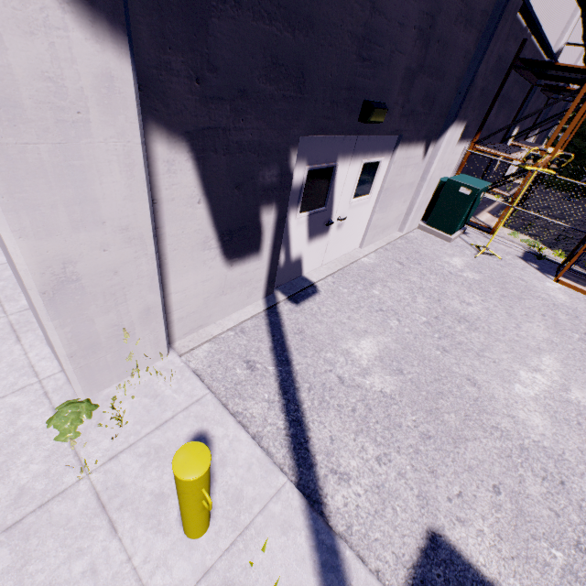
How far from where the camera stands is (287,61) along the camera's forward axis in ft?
9.68

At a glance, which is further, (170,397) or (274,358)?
(274,358)

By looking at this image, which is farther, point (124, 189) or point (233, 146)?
point (233, 146)

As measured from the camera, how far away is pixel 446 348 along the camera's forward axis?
16.0 ft

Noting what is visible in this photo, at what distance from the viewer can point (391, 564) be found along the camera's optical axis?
254 centimetres

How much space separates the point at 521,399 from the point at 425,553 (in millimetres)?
2813

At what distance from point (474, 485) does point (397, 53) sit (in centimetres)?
562

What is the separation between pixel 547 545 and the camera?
2.86m

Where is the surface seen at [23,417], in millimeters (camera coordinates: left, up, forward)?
(2579, -1196, 2803)

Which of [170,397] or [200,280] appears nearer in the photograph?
[170,397]

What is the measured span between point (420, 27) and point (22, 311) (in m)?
6.74

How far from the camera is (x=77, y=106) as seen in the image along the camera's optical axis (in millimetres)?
1808

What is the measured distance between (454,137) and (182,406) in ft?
27.0

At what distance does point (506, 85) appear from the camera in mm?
8781

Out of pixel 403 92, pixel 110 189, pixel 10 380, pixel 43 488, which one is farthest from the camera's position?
pixel 403 92

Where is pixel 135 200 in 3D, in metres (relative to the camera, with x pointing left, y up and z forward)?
(1.27, 0.75, 2.36)

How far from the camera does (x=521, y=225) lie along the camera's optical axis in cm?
1115

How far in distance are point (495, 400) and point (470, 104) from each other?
6542 mm

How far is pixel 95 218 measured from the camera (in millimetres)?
2213

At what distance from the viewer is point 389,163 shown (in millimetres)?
5930

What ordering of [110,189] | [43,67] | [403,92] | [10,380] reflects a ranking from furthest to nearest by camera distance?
[403,92], [10,380], [110,189], [43,67]

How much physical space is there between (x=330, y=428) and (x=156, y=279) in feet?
8.30

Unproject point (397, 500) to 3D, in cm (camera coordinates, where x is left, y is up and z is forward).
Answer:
(-105, -208, 294)
